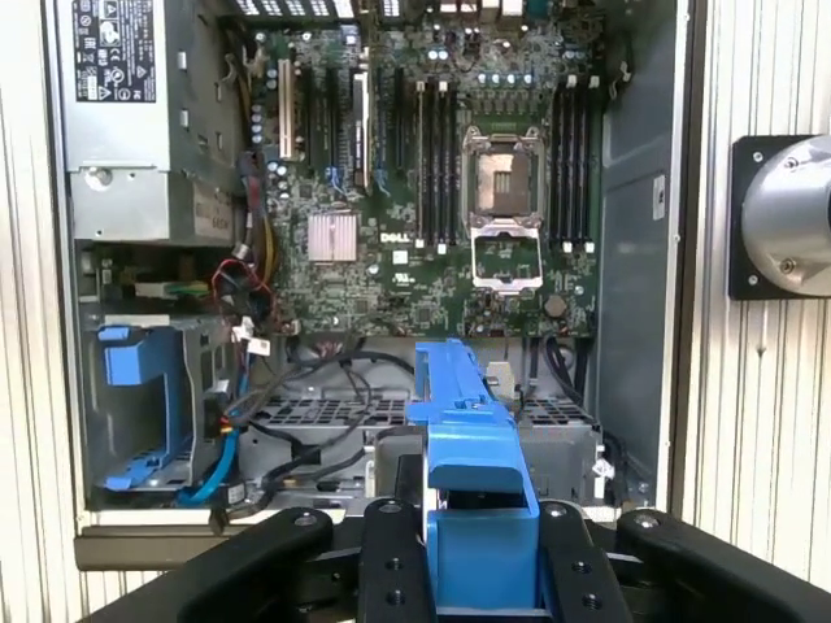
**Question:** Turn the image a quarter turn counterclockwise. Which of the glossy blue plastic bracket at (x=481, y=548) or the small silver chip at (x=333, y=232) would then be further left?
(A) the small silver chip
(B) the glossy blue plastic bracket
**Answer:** A

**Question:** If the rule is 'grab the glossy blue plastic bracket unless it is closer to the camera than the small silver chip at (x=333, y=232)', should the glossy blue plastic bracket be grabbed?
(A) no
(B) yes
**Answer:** A

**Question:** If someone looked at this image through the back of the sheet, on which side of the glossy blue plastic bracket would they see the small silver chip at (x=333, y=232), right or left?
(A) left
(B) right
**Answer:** B

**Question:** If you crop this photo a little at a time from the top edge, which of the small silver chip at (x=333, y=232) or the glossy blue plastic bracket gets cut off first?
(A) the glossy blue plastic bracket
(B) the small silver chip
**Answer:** B

